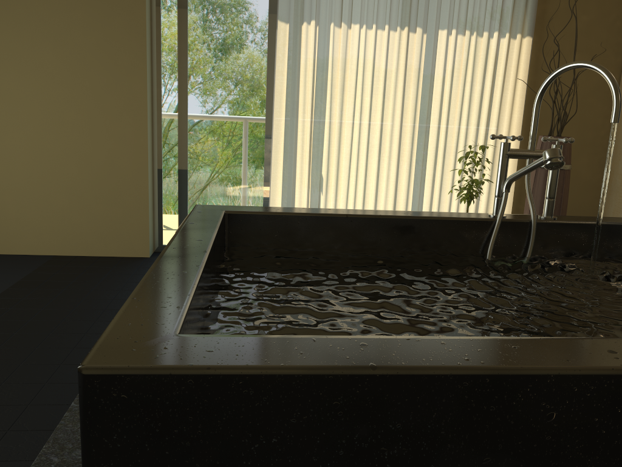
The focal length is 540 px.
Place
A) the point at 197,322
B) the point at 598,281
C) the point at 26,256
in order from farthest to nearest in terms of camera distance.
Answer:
1. the point at 26,256
2. the point at 598,281
3. the point at 197,322

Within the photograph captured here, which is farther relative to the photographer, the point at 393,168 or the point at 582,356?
the point at 393,168

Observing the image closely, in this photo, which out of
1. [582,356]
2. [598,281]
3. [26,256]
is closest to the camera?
[582,356]

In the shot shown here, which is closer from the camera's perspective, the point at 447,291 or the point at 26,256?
the point at 447,291

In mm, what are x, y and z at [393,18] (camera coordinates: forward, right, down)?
(3563, 548, -1366)

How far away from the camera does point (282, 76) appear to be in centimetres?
358

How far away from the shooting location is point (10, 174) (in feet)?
11.8

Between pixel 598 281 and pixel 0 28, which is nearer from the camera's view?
pixel 598 281

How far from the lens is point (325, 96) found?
11.9 ft

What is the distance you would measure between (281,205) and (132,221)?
1035 mm

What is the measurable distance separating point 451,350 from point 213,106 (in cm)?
338

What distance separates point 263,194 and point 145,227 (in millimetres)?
862

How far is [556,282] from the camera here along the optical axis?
1.40m

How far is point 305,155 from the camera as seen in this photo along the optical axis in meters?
3.70

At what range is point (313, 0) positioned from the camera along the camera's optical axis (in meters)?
3.51

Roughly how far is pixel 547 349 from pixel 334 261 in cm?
83

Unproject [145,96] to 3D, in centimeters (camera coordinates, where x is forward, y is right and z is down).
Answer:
(357, -110, -85)

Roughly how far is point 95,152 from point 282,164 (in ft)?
4.12

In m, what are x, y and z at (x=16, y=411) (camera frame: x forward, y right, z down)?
(1.82, -1.00, 0.63)

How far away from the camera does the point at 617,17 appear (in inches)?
147

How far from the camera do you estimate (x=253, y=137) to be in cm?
385

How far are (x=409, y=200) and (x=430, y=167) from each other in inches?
10.8

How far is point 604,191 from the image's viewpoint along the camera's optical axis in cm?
144
